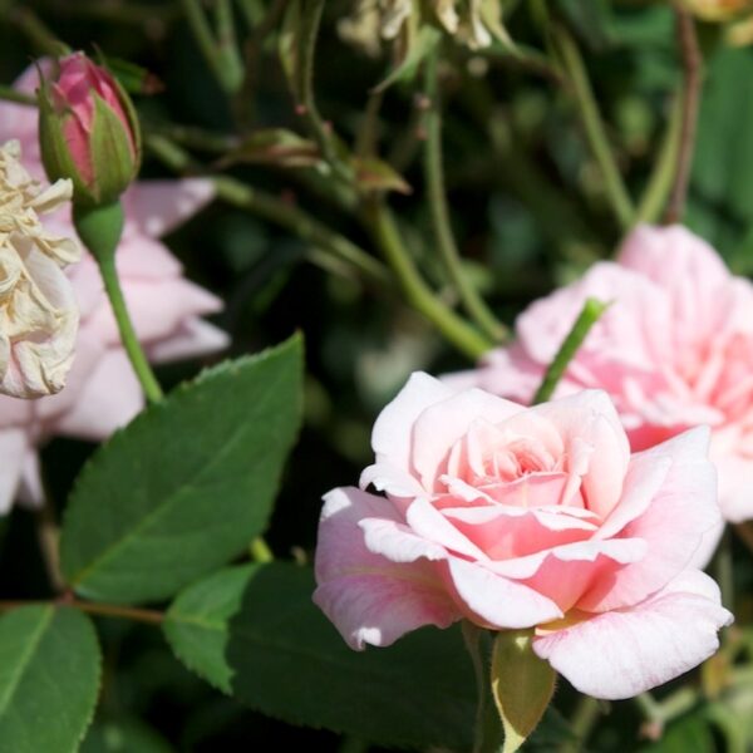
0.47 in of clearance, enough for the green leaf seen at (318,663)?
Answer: No
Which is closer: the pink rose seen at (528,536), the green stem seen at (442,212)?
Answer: The pink rose is closest.
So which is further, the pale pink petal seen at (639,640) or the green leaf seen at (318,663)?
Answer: Looks like the green leaf.
